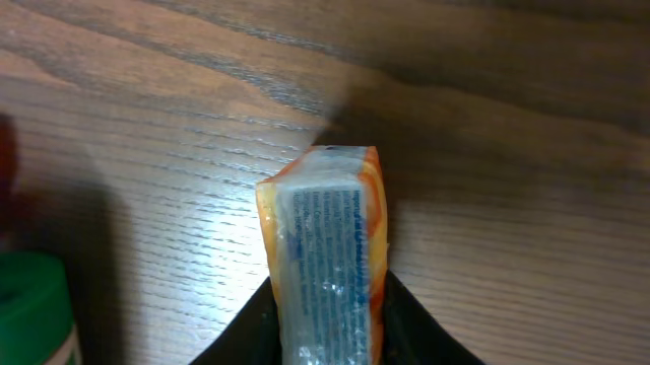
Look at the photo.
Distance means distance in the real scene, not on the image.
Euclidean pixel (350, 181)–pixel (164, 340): 12.8 centimeters
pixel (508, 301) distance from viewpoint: 12.5 centimeters
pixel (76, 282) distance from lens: 14.1 centimeters
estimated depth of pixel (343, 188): 6.8 centimeters
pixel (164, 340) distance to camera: 14.4 centimeters
